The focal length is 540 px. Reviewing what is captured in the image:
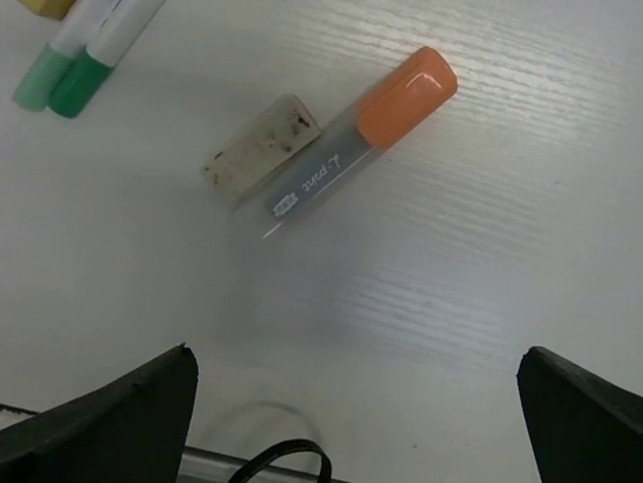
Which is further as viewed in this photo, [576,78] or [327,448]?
[327,448]

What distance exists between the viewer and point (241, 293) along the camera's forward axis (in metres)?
0.27

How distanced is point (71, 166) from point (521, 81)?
206mm

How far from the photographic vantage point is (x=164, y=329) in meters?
0.28

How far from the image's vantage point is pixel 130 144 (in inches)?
9.97

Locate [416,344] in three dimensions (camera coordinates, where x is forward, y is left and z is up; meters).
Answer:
(0.269, -0.048, -0.052)

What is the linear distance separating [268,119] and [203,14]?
51 millimetres

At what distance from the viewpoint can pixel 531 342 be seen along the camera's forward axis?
26.4cm

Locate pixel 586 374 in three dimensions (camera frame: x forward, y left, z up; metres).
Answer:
(0.111, -0.058, -0.029)

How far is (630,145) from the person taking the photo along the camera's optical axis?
0.23 meters

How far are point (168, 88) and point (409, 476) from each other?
23.5cm

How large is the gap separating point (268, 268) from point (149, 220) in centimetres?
6.0

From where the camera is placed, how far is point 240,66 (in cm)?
24.0

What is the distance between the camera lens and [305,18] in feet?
0.76

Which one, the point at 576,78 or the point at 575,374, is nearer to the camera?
the point at 575,374

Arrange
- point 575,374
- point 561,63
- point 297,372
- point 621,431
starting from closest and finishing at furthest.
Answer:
1. point 621,431
2. point 575,374
3. point 561,63
4. point 297,372

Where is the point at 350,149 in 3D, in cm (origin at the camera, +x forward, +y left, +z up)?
(23.4, -1.3, 3.9)

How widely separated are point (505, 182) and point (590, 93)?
5.2 cm

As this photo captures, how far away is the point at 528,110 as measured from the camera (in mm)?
234

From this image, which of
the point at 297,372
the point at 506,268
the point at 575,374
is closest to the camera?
the point at 575,374

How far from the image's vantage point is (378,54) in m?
0.23

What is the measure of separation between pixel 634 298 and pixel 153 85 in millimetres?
247

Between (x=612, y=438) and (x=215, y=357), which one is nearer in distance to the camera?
(x=612, y=438)
